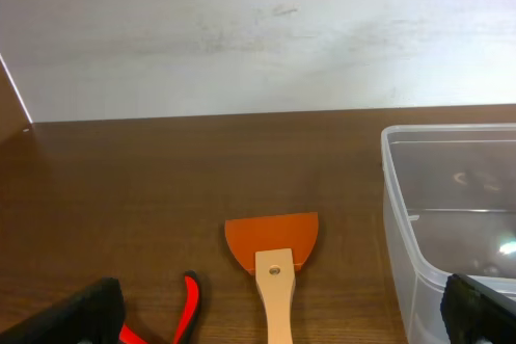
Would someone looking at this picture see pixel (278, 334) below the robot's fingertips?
yes

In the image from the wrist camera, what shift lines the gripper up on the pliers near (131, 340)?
116 mm left, then 152 mm down

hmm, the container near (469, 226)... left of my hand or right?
right

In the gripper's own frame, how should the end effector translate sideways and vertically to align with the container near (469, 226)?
190 mm right, then 127 mm down

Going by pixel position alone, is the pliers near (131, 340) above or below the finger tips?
below

